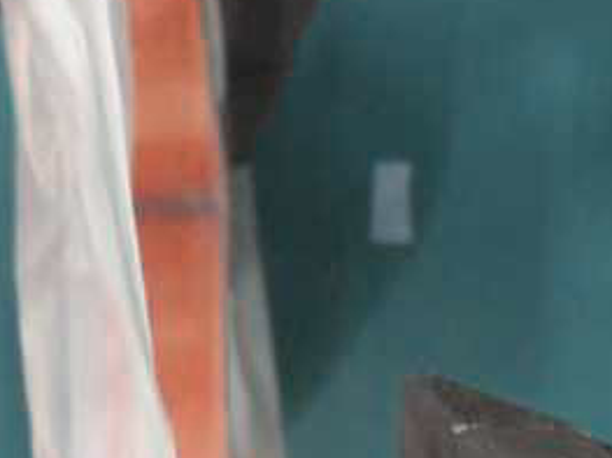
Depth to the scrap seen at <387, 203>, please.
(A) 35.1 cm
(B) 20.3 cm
(A)
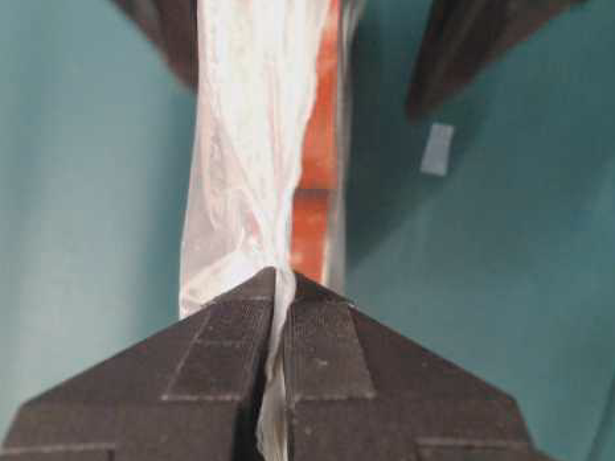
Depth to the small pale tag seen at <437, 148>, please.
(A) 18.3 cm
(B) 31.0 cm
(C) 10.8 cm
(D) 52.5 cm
(B)
